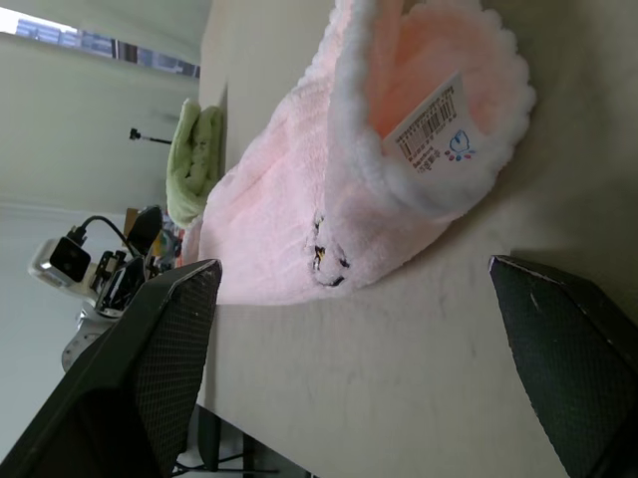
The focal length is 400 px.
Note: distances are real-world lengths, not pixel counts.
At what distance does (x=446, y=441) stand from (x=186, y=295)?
0.09 meters

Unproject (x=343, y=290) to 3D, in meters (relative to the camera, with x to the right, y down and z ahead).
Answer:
(0.011, 0.021, 0.153)

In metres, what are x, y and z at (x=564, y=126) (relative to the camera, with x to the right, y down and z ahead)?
(0.056, -0.025, 0.088)

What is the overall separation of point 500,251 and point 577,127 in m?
0.03

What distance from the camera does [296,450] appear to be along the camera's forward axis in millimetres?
218

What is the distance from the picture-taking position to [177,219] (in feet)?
1.79

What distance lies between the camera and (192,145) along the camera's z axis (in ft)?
1.71

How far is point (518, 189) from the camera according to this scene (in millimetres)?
97

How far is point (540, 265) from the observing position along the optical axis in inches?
3.49

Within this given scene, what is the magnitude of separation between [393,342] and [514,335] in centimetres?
6.1

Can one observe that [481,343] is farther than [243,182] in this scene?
No

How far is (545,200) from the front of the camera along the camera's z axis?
3.59 inches

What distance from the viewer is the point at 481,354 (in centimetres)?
10.5

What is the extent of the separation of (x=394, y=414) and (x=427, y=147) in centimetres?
9.6

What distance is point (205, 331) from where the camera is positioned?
0.09 metres

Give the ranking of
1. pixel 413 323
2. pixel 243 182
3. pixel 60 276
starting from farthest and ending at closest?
pixel 60 276 > pixel 243 182 > pixel 413 323

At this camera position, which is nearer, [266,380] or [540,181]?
[540,181]

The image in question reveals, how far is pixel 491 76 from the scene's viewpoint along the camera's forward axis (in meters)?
0.09

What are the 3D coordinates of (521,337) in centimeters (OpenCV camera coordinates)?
(4.4, 2.1, 8.3)

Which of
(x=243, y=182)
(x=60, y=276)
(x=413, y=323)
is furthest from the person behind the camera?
(x=60, y=276)

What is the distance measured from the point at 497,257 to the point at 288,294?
12.5 centimetres

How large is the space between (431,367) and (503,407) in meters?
0.03

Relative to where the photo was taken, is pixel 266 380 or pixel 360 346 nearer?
pixel 360 346
